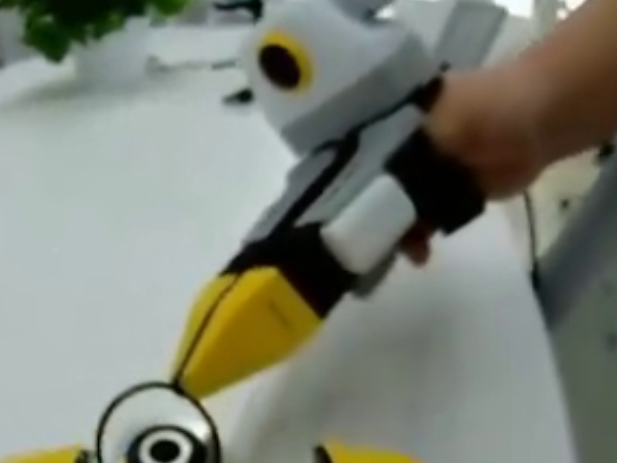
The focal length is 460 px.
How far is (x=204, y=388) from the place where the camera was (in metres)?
0.14

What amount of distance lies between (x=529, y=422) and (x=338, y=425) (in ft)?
0.34

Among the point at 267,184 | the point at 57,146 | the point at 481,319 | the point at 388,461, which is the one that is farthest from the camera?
the point at 57,146

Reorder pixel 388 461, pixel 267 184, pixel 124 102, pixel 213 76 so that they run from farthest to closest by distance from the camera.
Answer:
pixel 213 76, pixel 124 102, pixel 267 184, pixel 388 461

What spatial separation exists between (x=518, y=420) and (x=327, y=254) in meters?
0.15

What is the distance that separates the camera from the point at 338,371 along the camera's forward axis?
230 mm

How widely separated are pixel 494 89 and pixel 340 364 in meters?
0.16

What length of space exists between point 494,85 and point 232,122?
0.42 metres

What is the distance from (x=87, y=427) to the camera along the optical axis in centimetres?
17.7

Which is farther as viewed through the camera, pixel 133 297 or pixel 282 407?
pixel 133 297

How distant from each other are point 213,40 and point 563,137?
1301 millimetres

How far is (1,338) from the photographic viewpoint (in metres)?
0.21

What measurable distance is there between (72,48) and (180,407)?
74.8 centimetres

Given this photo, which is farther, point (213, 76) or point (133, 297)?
point (213, 76)

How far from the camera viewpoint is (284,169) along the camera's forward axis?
447 millimetres

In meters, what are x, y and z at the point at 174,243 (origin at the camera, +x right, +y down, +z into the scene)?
(-0.096, 0.009, 0.320)

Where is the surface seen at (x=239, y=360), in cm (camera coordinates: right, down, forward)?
(-2.2, 4.2, 14.4)

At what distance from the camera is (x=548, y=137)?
213mm

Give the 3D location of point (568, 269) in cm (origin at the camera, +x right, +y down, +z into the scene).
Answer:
(19.5, 2.6, 30.0)

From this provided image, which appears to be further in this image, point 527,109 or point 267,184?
point 267,184

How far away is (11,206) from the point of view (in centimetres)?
35.2

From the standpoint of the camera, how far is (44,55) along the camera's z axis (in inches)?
26.02

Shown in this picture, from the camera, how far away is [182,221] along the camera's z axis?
34.7cm
